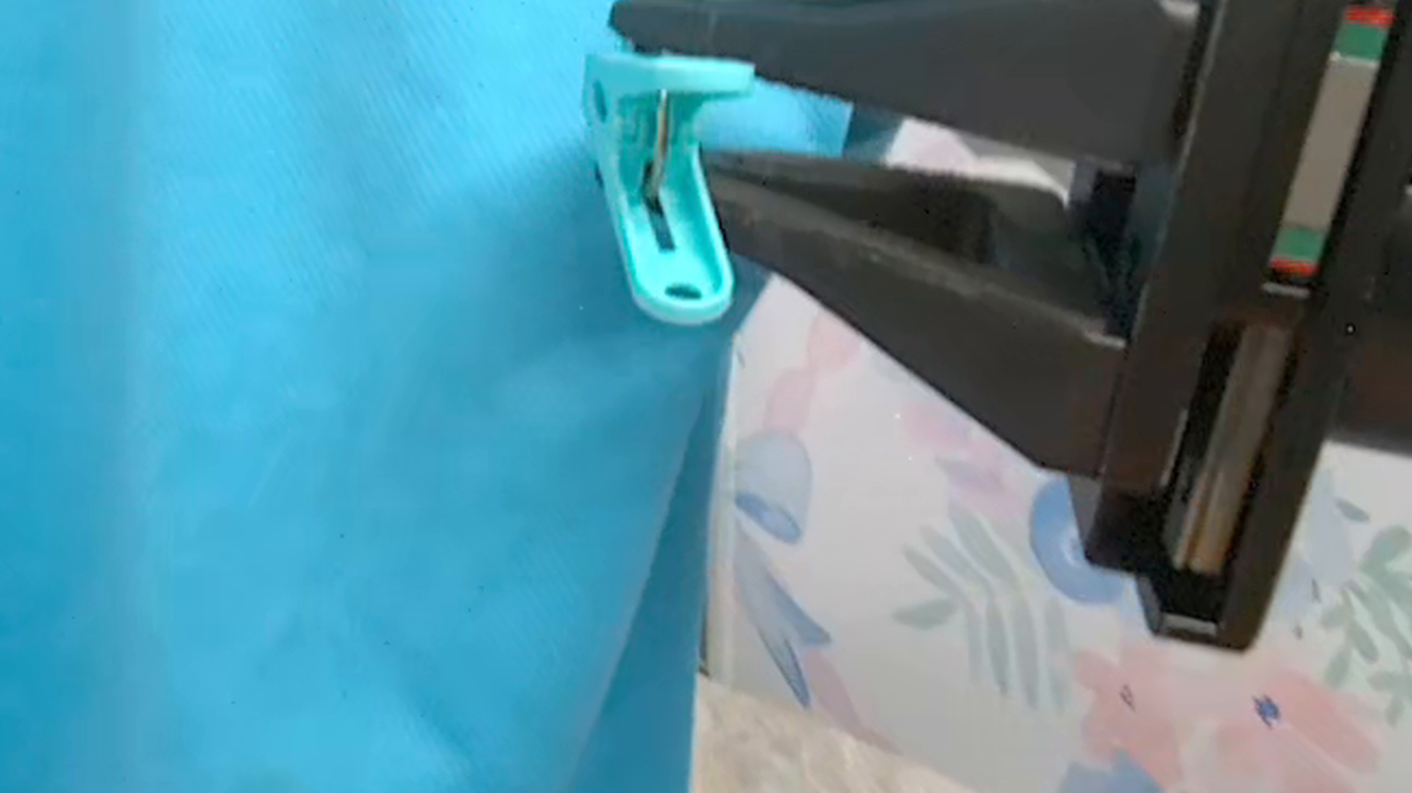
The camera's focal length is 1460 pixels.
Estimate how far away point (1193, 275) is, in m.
0.177
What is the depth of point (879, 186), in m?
0.209
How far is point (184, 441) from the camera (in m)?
0.250
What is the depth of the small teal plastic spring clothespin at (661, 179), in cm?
18.4
